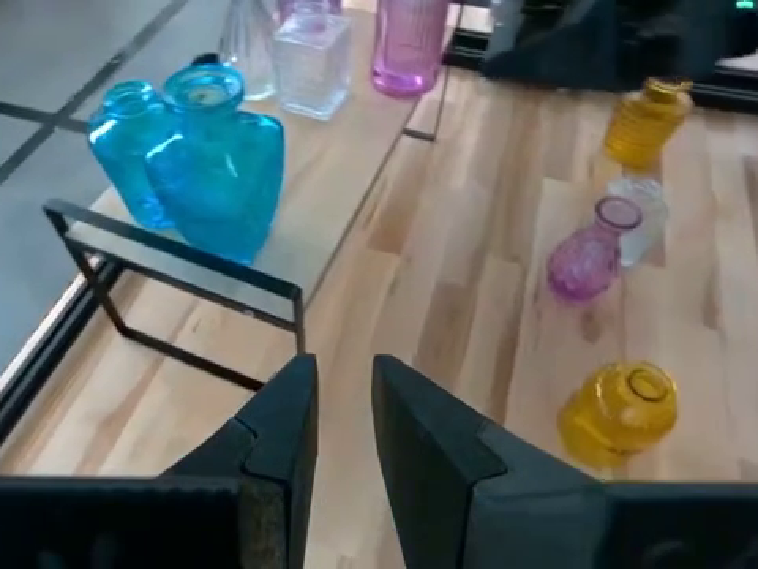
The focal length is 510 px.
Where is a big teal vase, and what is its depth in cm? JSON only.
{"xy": [215, 163], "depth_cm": 29.1}
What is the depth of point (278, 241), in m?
0.373
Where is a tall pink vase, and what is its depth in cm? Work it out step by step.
Position in the image: (412, 76)
Edge pixels: (376, 44), (440, 50)
Span in the image = √((440 − 376)² + (50 − 44)²) = 64 px
Physical span ≈ 5.8 cm
Depth = focal length × physical span / span in the image = 510 × 5.8 / 64 = 46.2 cm
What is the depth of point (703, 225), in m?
0.559
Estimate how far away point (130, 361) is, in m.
0.487
